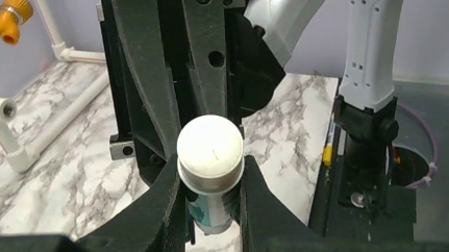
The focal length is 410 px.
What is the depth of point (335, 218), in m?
0.607
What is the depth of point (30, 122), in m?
0.857
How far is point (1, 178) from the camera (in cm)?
72.8
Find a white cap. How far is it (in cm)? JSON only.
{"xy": [210, 144], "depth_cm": 10.7}
